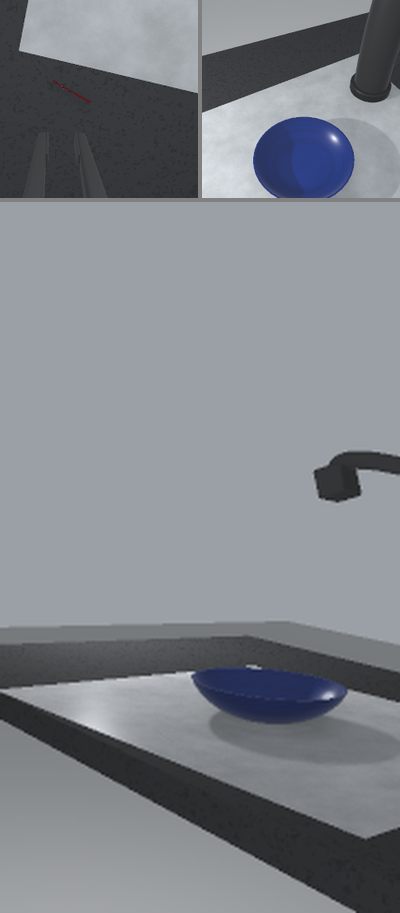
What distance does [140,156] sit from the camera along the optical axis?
30.6 centimetres

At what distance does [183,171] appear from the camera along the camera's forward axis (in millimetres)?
324

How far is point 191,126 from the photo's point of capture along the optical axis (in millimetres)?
296

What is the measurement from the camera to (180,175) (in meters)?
0.327

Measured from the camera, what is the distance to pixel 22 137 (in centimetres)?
27.3

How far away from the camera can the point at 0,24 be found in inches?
8.37
